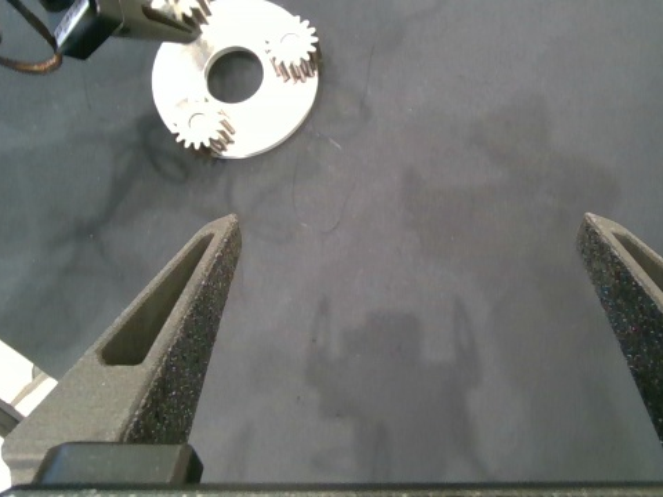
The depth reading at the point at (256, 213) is 0.367m.
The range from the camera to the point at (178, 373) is 0.088m.
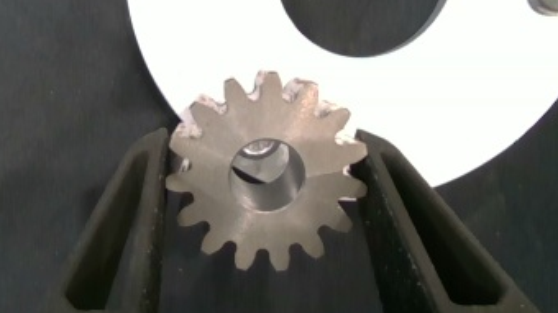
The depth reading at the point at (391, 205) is 0.097m.
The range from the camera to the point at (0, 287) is 0.175m.
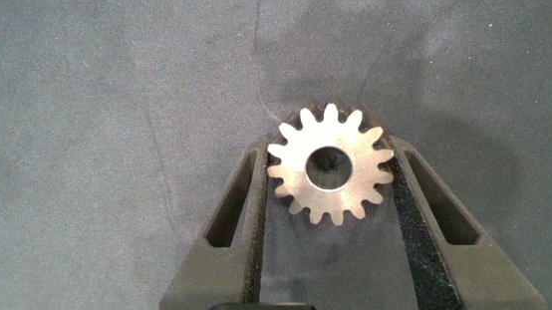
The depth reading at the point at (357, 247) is 0.138m.
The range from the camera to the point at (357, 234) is 0.135m.
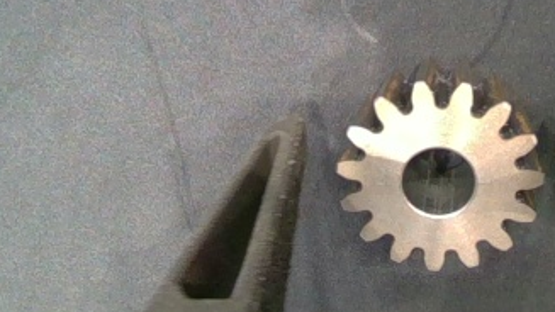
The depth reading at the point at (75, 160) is 0.162m.
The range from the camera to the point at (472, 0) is 0.115m.
